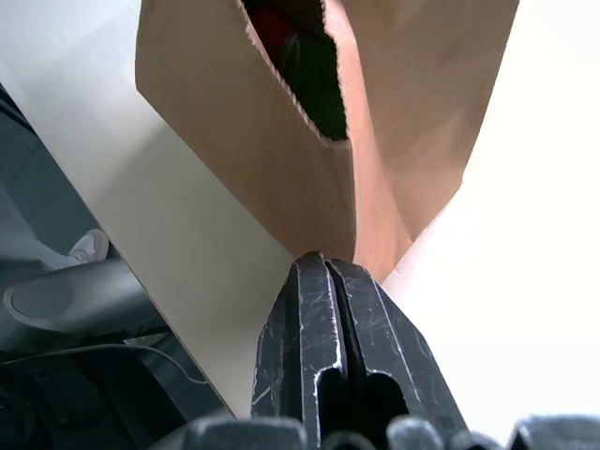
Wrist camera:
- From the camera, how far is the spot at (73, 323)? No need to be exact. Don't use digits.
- sixteen inches
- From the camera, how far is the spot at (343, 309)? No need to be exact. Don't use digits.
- three inches
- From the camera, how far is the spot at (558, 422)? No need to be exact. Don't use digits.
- two inches
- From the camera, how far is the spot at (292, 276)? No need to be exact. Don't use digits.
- three inches
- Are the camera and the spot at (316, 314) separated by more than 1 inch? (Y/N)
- Y
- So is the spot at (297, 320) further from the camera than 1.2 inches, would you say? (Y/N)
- Y
